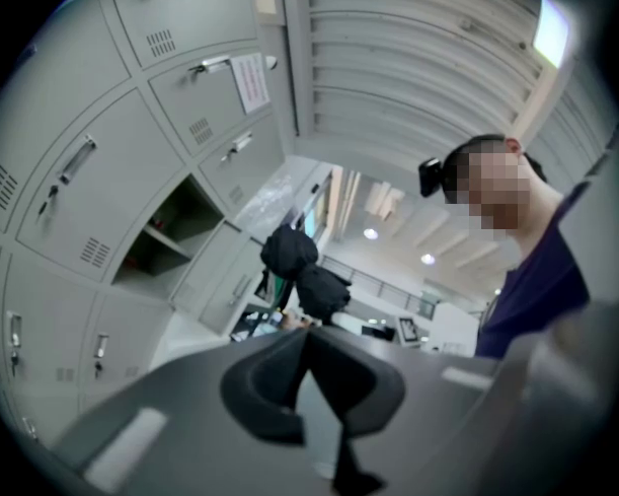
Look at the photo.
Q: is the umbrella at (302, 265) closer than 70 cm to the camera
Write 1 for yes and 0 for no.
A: 1
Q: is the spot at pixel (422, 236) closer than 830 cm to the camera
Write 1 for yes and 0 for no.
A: 1
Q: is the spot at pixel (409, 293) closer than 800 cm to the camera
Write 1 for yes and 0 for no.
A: 1
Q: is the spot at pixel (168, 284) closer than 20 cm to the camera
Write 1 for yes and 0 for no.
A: 0
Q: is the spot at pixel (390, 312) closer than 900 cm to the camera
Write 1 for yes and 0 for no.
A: 1
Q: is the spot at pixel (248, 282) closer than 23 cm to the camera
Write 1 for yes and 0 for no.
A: 0
